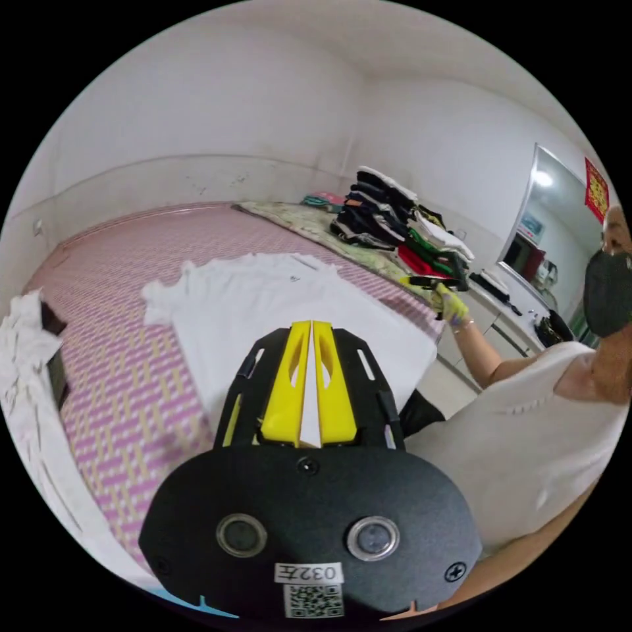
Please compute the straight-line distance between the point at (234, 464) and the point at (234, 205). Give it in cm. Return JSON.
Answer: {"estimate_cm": 207.8}
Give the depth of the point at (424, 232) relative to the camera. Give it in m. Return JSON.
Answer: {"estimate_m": 0.783}
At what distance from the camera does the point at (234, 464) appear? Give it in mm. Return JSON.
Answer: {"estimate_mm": 44}
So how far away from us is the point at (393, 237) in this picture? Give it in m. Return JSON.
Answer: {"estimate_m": 1.122}
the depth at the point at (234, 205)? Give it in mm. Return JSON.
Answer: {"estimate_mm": 1527}
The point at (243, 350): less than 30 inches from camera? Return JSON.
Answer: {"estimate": true}
